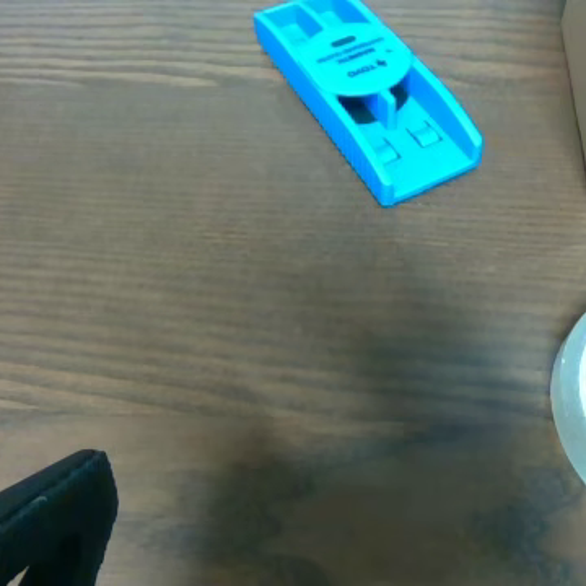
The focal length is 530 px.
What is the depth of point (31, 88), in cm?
28.6
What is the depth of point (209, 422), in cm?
18.8
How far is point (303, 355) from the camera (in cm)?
20.0
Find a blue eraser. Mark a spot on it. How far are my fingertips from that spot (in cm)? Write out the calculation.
Where the fingertips would meet: at (350, 481), depth ≈ 9.5 cm
Blue eraser: at (393, 119), depth ≈ 24.3 cm
Forward = object depth - fingertip depth = 24.3 - 9.5 = 14.8 cm
Right of the fingertips ≈ 1.8 cm
Down from the fingertips ≈ -11.4 cm
Total distance = sqrt(forward^2 + right^2 + down^2) = sqrt(14.8^2 + 1.8^2 + (-11.4)^2) = 18.8 cm
